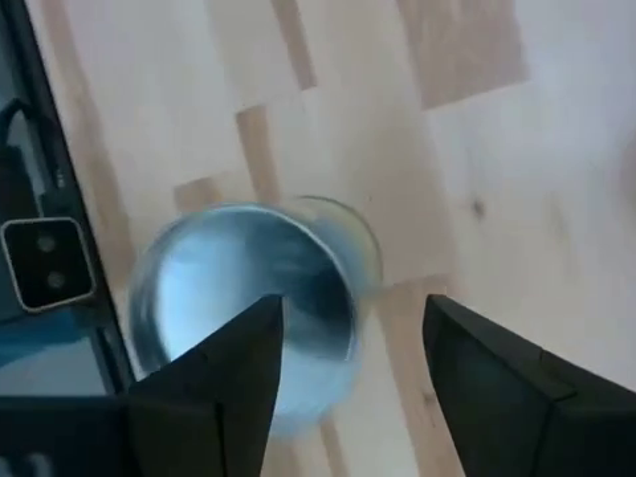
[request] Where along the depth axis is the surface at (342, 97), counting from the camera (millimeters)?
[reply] 188 millimeters
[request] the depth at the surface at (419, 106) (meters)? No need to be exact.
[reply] 0.18 meters
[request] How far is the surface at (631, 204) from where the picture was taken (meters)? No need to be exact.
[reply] 0.17 meters
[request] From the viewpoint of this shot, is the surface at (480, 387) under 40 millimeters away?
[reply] No
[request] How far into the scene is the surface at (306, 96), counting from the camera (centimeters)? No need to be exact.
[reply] 19 centimeters
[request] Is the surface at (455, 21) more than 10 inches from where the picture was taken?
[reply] No
